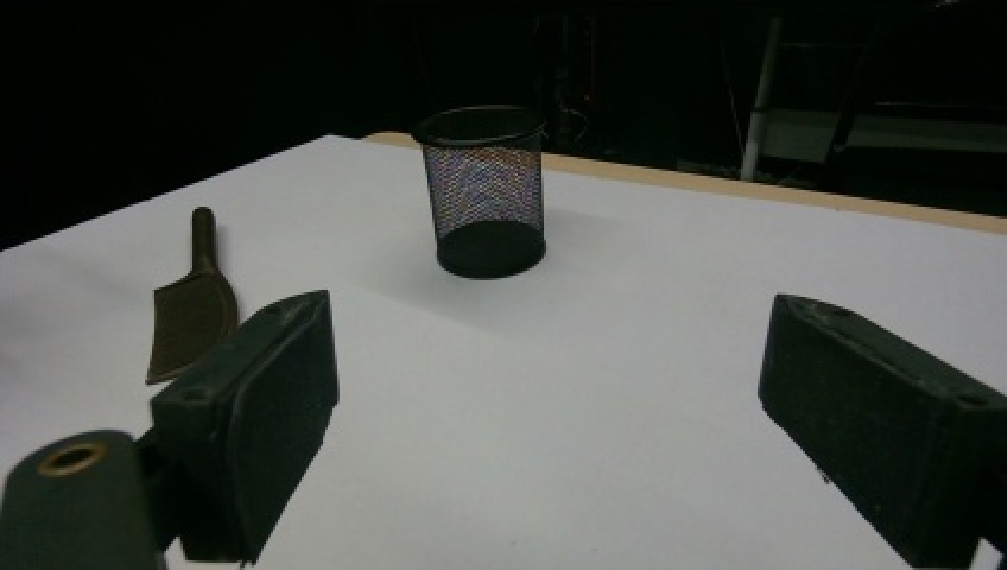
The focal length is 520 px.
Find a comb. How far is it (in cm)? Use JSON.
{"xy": [191, 312], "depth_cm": 34.2}
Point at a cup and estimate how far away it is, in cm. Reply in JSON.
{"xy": [485, 193], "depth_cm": 32.8}
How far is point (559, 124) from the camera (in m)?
1.958
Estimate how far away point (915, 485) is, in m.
0.066
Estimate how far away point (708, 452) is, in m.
0.227
